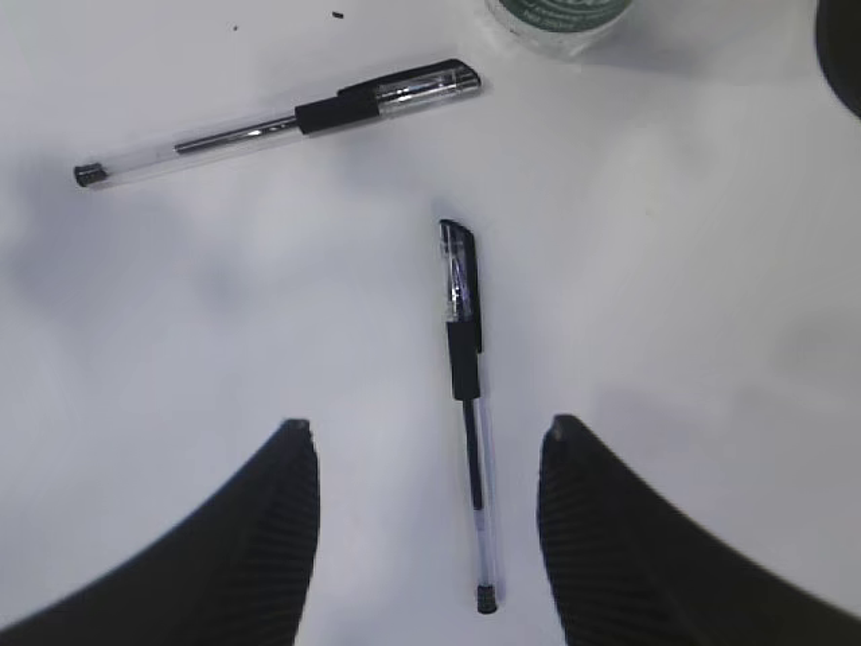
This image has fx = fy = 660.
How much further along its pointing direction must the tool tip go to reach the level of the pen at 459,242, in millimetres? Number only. 136
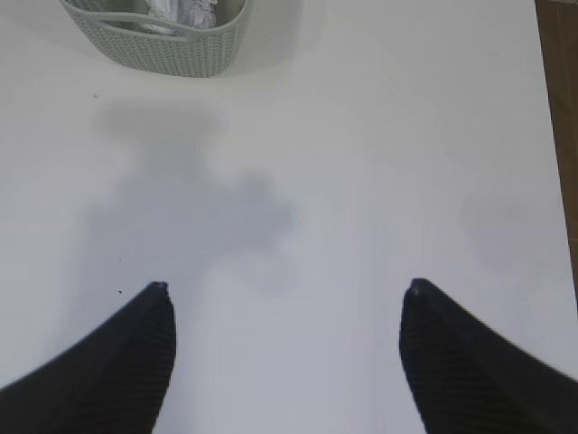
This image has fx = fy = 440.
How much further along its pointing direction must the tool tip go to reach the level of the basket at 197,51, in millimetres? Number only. 288
